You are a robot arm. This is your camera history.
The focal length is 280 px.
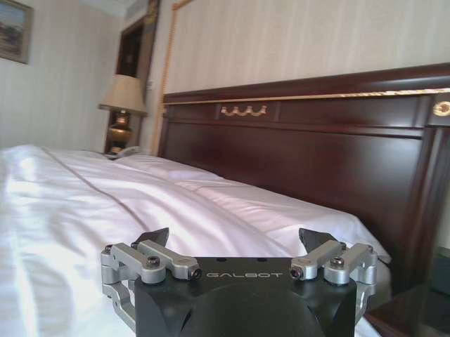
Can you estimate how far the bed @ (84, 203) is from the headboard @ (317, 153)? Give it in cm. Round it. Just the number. 88
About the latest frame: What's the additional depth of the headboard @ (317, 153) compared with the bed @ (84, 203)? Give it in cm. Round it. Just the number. 56
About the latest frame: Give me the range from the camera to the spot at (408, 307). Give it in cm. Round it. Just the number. 53
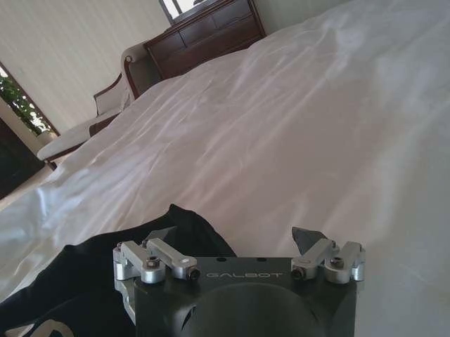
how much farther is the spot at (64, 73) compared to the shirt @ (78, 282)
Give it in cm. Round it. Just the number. 317
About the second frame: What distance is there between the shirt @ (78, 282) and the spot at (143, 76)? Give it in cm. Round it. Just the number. 283
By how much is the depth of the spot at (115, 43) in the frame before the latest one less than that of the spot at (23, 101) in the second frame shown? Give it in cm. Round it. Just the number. 116
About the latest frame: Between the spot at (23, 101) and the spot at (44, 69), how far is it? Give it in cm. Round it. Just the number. 163
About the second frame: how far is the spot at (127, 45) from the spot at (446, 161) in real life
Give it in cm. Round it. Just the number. 354
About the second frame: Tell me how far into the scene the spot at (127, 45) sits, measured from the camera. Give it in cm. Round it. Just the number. 319
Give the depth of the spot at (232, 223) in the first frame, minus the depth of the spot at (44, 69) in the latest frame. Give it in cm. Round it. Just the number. -299
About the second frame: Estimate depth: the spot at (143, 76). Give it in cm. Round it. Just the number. 283
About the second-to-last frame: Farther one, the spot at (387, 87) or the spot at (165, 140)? spot at (165, 140)
